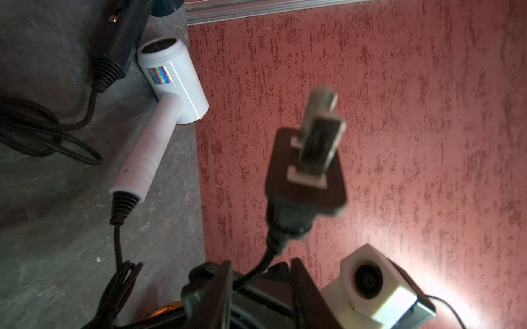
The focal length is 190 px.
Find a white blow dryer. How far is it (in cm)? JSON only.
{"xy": [163, 57], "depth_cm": 25.8}
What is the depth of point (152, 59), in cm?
25.6
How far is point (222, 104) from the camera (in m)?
0.520
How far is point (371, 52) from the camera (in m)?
0.479
